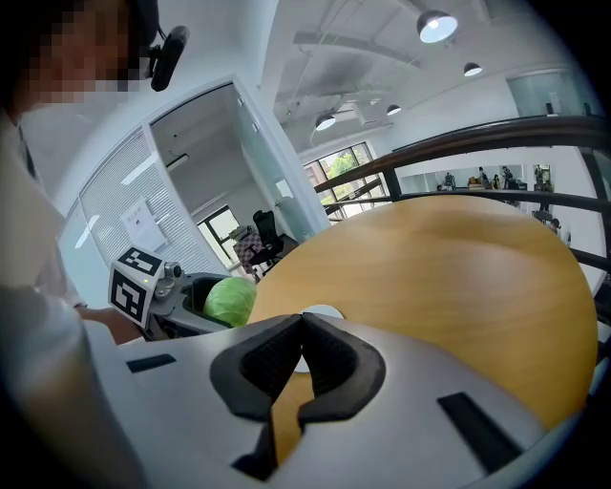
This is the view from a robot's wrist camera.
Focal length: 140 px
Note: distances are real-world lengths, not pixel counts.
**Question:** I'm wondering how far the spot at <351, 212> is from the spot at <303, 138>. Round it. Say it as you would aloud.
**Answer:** Two hundred ninety centimetres.

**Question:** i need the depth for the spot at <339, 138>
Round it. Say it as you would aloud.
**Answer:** Four hundred twenty-two centimetres.

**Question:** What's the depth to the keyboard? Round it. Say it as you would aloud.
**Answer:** Not in frame.

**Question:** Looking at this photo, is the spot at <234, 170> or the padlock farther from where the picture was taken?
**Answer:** Not visible.

